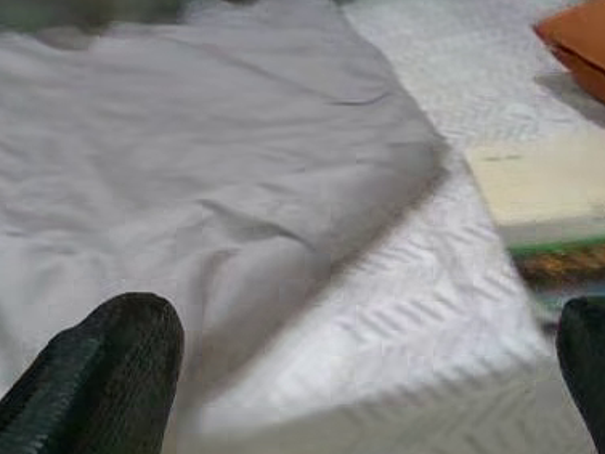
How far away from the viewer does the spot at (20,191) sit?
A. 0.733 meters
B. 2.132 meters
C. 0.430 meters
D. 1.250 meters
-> A
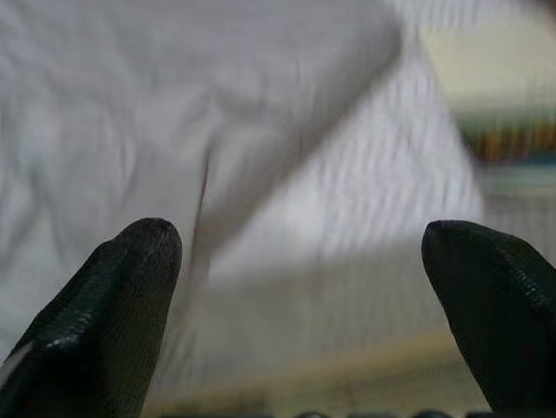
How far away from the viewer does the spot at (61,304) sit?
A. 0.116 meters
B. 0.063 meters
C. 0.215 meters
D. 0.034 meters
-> B
